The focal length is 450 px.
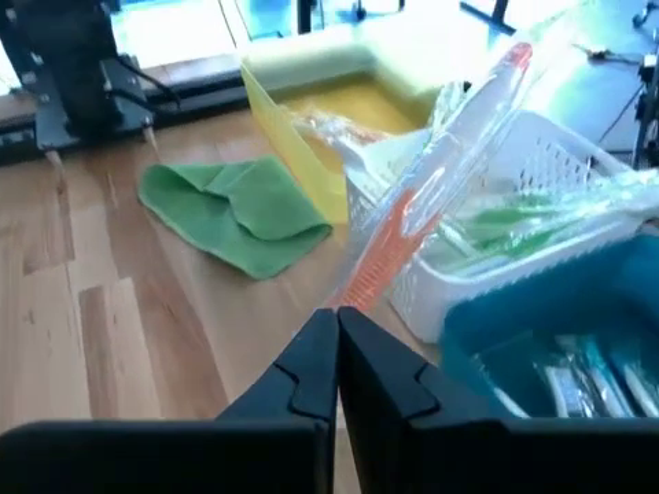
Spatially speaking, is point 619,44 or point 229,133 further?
point 619,44

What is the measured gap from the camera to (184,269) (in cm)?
37.5

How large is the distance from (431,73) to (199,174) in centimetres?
29.6

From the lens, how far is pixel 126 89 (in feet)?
1.634

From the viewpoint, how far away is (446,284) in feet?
0.875

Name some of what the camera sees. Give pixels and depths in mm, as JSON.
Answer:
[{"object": "wrapped orange toothbrush", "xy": [444, 174], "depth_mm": 120}]

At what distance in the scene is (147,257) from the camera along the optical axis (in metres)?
0.383

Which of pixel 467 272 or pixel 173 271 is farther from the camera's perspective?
pixel 173 271

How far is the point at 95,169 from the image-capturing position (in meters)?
0.466

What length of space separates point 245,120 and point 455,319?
14.68 inches

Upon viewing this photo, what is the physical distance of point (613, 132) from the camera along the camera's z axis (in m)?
2.038

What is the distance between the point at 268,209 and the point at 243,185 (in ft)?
0.130

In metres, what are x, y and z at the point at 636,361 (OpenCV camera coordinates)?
(0.210, 0.079, 0.317)

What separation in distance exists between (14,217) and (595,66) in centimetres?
289.4

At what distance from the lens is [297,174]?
0.442 m

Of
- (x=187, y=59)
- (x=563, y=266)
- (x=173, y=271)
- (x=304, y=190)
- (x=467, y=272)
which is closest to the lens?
(x=563, y=266)

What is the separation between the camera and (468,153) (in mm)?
122

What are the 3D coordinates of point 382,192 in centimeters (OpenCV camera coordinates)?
(3.7, -3.9, 32.1)
